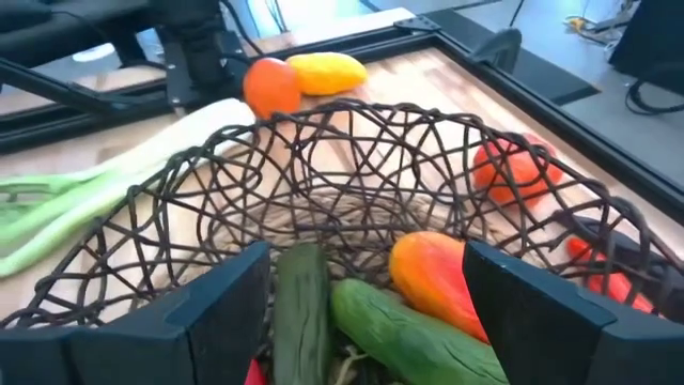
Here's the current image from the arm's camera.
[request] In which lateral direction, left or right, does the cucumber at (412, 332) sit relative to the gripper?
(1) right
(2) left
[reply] 1
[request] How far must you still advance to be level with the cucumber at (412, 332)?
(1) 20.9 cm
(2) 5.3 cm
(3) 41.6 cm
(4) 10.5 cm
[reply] 2
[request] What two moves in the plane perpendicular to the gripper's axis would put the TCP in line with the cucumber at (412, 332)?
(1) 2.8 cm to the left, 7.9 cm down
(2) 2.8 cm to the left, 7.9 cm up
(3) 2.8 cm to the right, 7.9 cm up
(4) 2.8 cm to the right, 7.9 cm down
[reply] 4
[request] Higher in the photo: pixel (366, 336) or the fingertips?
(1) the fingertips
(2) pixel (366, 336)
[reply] 1
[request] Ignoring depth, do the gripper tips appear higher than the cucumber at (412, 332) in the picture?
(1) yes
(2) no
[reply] 1
